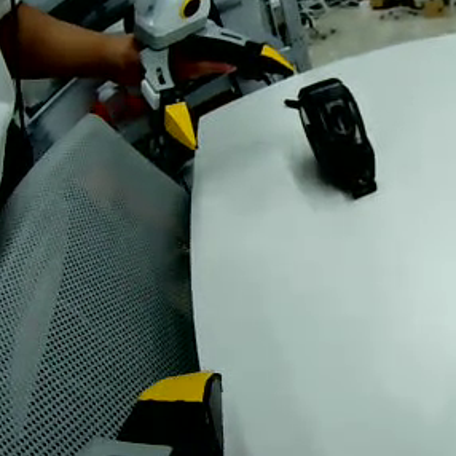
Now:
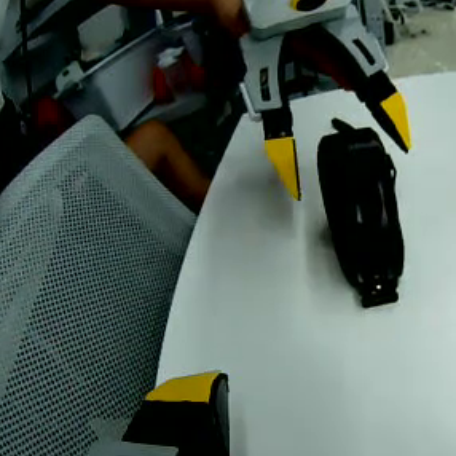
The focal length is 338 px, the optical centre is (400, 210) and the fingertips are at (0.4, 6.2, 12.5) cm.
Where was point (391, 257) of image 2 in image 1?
[366, 163]
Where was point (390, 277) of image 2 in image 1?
[368, 174]
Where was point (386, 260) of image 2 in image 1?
[363, 165]
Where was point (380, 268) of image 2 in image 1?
[359, 171]
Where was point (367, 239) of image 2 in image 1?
[346, 155]
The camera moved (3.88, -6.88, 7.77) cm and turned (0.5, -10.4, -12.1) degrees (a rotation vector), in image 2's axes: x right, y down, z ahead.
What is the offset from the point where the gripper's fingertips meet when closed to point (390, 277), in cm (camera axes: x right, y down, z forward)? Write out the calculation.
Match in image 1: (368, 174)
Lens distortion: small
Without the rotation = (368, 174) rotated by (-0.5, 10.4, 12.1) degrees = (437, 177)
Disparity in y = 177 - 277 = -100 px
Pixels from centre = 177 - 210 = -33 px
Depth = (focal length * move down - pixels from centre * move ahead) / disparity = (338 * (-6.88) - (-33) * 7.77) / (-100) = (-2325.44 - (-256.41)) / (-100) = -2069.03 / (-100) = 20.7 cm
Right of the camera = (x - centre x) * depth / focal length = (390 - 400) * 20.7 / 338 = -0.6 cm
Down from the camera = (y - centre y) * depth / focal length = (277 - 210) * 20.7 / 338 = 4.1 cm
From the fingertips = (right, down, depth) - fingertips = (-0.6, 4.1, 20.7) - (0.4, 6.2, 12.5) = (-1.0, -2.1, 8.2) cm
Would closing now pinch that exact spot? no
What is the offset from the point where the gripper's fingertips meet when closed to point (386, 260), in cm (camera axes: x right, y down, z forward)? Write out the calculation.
Match in image 1: (363, 165)
Lens distortion: small
Without the rotation = (363, 165) rotated by (-0.5, 10.4, 12.1) degrees = (434, 168)
Disparity in y = 168 - 260 = -92 px
Pixels from centre = 168 - 210 = -42 px
Depth = (focal length * move down - pixels from centre * move ahead) / disparity = (338 * (-6.88) - (-42) * 7.77) / (-92) = (-2325.44 - (-326.34)) / (-92) = -1999.1 / (-92) = 21.7 cm
Right of the camera = (x - centre x) * depth / focal length = (386 - 400) * 21.7 / 338 = -0.9 cm
Down from the camera = (y - centre y) * depth / focal length = (260 - 210) * 21.7 / 338 = 3.2 cm
From the fingertips = (right, down, depth) - fingertips = (-0.9, 3.2, 21.7) - (0.4, 6.2, 12.5) = (-1.3, -3.0, 9.2) cm
Would closing now pinch that exact spot? no
